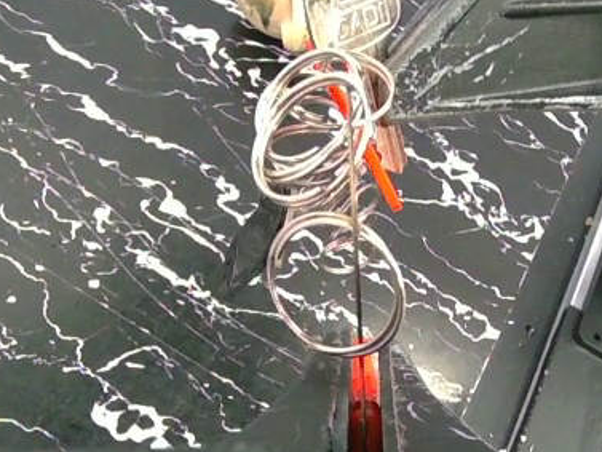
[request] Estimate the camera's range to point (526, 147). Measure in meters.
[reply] 0.567 meters from the camera.
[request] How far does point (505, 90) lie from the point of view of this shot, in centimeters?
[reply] Depth: 14.7 centimeters.
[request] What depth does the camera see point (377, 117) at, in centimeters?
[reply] Maybe 14.4 centimeters.
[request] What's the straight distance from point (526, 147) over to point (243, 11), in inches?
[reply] About 11.2 inches.
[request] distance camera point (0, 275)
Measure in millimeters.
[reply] I'd estimate 423 millimeters.
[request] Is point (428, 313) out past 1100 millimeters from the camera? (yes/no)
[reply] no
